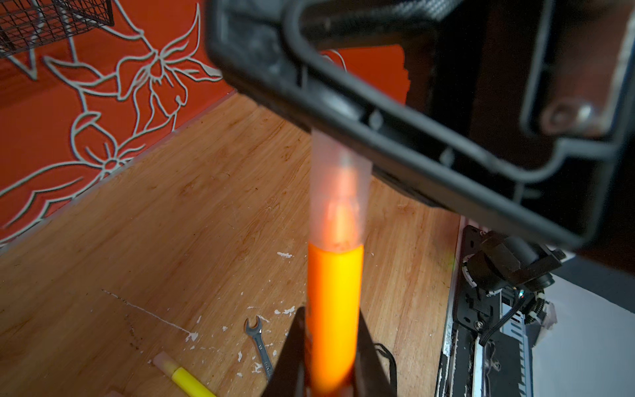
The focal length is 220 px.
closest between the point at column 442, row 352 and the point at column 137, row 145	The point at column 442, row 352
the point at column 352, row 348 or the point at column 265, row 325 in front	The point at column 352, row 348
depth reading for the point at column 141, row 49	47.2 centimetres
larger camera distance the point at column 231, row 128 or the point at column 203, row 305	The point at column 231, row 128
